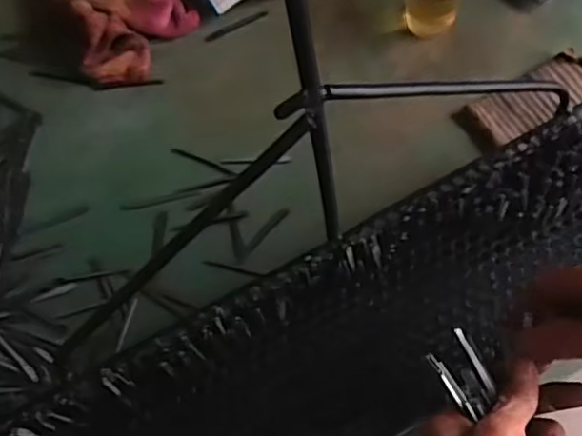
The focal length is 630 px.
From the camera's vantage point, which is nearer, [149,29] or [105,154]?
[105,154]

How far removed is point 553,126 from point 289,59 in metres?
0.264

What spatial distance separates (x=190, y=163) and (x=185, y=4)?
18.0 cm

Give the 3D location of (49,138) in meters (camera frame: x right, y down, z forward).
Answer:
(-0.221, -0.069, 0.626)

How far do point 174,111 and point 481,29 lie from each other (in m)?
0.310

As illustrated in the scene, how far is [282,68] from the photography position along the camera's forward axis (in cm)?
63.7

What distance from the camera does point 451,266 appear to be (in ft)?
1.492

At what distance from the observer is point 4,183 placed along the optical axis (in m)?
0.602

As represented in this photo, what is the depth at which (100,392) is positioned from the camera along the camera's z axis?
42.4 cm

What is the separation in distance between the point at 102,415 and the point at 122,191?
0.223 m

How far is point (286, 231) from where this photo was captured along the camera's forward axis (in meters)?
0.570

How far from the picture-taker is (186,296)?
53.9 centimetres

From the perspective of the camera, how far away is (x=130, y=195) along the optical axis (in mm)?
584

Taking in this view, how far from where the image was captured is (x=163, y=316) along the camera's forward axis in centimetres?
53.1

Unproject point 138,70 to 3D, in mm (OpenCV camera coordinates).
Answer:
(-144, -137, 656)

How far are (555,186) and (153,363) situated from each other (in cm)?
30.9

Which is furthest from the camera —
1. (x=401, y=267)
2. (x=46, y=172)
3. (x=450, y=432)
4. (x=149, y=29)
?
(x=149, y=29)

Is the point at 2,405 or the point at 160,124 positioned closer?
the point at 2,405

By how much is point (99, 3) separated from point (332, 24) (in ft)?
0.737

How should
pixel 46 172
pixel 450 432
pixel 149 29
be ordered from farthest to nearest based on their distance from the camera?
pixel 149 29
pixel 46 172
pixel 450 432

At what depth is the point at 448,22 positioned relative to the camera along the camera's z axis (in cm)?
65.6

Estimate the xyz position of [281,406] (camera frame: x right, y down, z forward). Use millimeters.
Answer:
(-6, 129, 421)
